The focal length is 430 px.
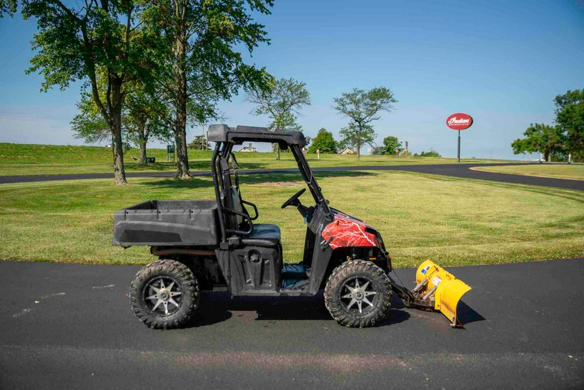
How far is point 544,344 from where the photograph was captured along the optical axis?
4.55 meters

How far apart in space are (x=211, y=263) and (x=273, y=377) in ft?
6.03

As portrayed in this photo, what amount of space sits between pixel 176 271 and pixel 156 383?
4.77 ft

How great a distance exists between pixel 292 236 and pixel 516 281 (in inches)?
204

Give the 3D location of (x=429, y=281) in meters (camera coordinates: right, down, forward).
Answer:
(1.78, 1.12, 5.55)

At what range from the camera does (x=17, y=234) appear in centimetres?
1028

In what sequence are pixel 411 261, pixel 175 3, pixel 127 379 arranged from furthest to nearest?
pixel 175 3, pixel 411 261, pixel 127 379

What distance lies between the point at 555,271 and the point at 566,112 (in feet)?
286

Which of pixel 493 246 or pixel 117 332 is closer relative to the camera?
pixel 117 332

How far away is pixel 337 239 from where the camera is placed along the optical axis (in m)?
5.01

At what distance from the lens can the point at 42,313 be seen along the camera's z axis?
5.34 meters

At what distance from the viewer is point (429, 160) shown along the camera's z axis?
5959 centimetres

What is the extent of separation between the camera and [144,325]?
199 inches

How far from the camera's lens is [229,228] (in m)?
5.18

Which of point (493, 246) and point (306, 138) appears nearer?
point (306, 138)

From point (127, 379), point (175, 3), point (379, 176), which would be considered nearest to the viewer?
point (127, 379)

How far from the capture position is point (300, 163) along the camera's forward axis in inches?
208

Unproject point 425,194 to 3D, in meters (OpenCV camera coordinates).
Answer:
(6.36, -0.03, 20.41)

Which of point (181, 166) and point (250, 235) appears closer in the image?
point (250, 235)

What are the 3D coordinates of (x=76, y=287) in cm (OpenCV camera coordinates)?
(-321, 138, 636)

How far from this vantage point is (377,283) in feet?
16.4

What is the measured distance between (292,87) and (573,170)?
3561cm

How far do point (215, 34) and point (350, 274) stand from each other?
24.0m
